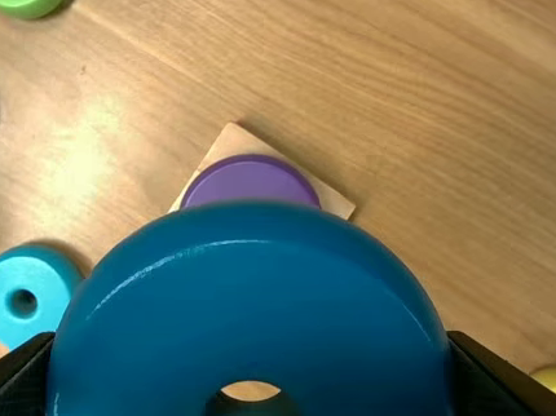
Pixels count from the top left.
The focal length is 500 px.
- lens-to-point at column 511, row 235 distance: 30.1cm
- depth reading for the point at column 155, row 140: 29.0cm
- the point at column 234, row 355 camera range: 7.3cm
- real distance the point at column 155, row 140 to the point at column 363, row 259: 23.8cm
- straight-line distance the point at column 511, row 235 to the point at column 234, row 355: 26.8cm
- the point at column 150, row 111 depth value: 28.8cm
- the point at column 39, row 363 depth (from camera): 7.7cm
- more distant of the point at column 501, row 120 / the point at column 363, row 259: The point at column 501, row 120
